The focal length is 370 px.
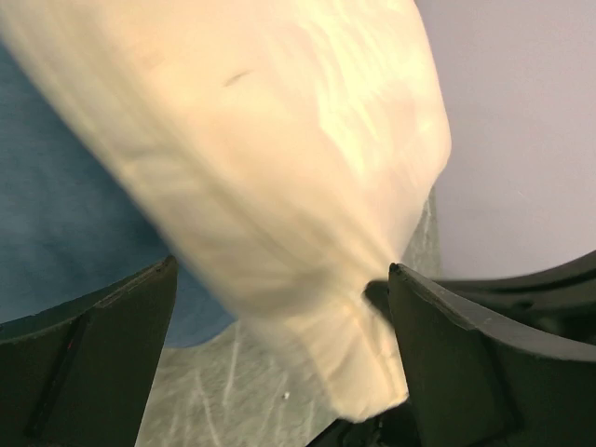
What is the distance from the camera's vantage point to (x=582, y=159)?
0.54 meters

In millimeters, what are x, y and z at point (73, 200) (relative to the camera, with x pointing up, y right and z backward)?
(17, -153, -248)

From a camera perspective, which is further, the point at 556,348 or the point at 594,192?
the point at 594,192

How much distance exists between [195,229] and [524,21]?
25.23 inches

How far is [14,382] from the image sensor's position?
6.5 centimetres

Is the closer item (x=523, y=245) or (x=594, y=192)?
(x=594, y=192)

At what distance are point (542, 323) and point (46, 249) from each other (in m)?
0.28

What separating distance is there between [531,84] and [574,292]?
54.3cm

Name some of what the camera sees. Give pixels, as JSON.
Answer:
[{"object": "pillowcase", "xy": [270, 158]}]

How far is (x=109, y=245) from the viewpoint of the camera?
10.12 inches

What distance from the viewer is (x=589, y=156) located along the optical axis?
536 millimetres

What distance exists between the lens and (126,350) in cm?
10.6

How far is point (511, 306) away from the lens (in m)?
0.17

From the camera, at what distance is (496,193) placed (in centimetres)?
63.0

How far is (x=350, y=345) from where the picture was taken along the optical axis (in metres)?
0.22

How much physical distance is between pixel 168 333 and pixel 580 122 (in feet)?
2.06

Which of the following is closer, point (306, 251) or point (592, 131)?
point (306, 251)

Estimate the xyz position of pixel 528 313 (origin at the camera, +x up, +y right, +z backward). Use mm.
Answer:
(-39, 104, -161)
